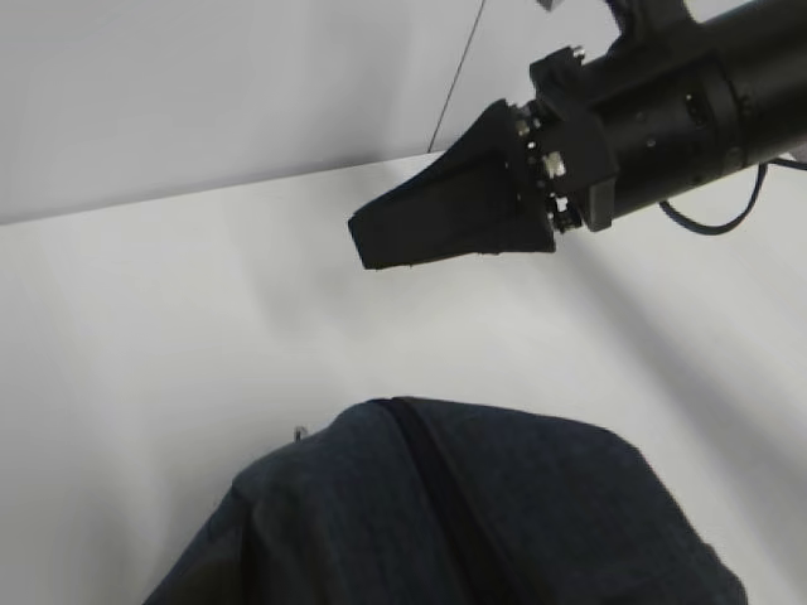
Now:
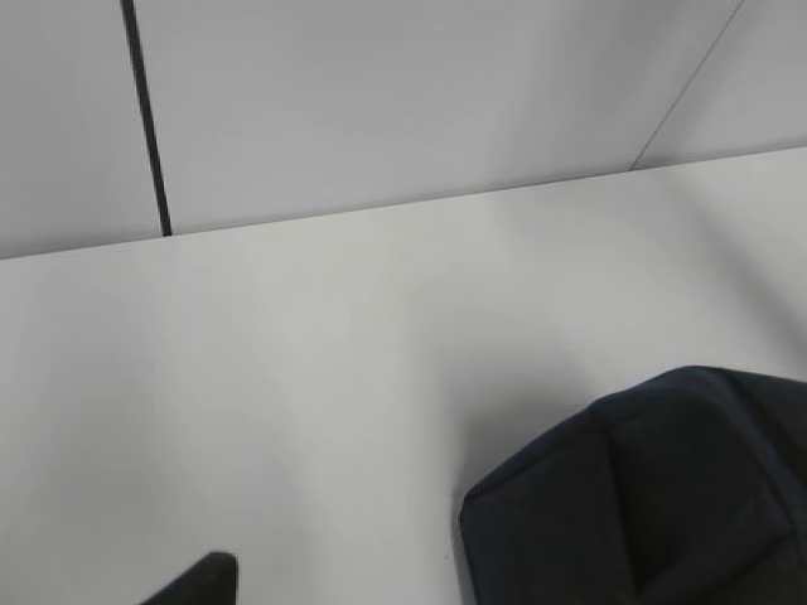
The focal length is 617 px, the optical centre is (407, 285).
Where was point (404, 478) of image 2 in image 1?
out of view
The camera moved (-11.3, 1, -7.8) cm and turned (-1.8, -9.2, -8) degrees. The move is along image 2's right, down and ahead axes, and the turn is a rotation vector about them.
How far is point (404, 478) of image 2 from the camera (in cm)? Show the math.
Match in image 1: out of view, so can't triangulate
Estimated depth ≈ 41.5 cm
